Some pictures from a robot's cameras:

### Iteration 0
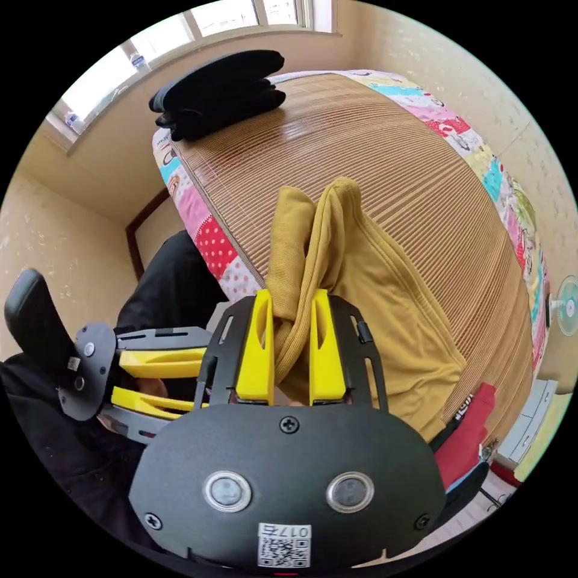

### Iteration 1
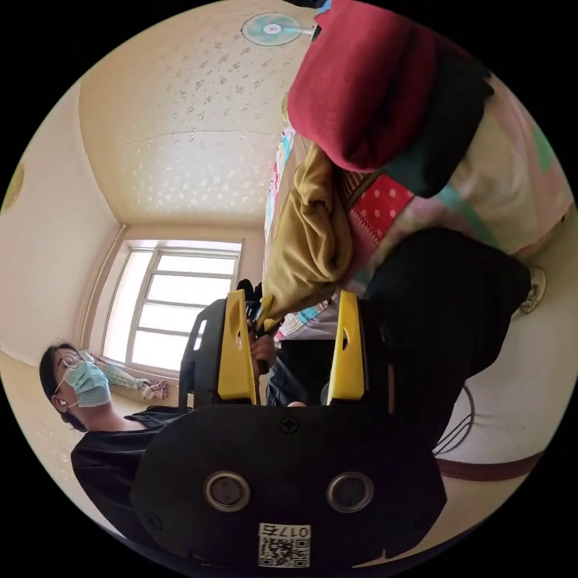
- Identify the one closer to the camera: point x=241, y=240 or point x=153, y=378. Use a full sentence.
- Of point x=241, y=240 and point x=153, y=378, the shallower in depth is point x=153, y=378.
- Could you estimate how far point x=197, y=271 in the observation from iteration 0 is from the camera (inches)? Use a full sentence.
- The depth of point x=197, y=271 in the observation from iteration 0 is 14.2 inches.
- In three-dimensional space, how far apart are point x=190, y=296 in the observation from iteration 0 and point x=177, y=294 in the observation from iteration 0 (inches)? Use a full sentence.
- The segment joining point x=190, y=296 in the observation from iteration 0 and point x=177, y=294 in the observation from iteration 0 has a length of 1.3 inches.
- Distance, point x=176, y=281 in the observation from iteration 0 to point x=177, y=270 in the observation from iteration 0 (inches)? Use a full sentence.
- A straight line from point x=176, y=281 in the observation from iteration 0 to point x=177, y=270 in the observation from iteration 0 would be 1.1 inches long.
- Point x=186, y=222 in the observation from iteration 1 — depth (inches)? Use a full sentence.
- Point x=186, y=222 in the observation from iteration 1 appears at a camera distance of 80.7 inches.
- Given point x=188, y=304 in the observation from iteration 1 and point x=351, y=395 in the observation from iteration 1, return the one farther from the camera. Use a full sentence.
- Out of point x=188, y=304 in the observation from iteration 1 and point x=351, y=395 in the observation from iteration 1, the one further from the camera is point x=188, y=304 in the observation from iteration 1.
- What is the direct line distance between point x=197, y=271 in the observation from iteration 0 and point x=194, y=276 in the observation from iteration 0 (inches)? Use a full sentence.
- The real-world distance between point x=197, y=271 in the observation from iteration 0 and point x=194, y=276 in the observation from iteration 0 is approximately 0.5 inches.
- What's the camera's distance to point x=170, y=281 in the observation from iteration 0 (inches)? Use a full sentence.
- In camera coordinates, point x=170, y=281 in the observation from iteration 0 has a depth of 13.1 inches.
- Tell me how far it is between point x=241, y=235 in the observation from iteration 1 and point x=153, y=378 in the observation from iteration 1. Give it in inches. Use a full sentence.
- Measured in 3D, the distance from point x=241, y=235 in the observation from iteration 1 to point x=153, y=378 in the observation from iteration 1 is 84.0 inches.
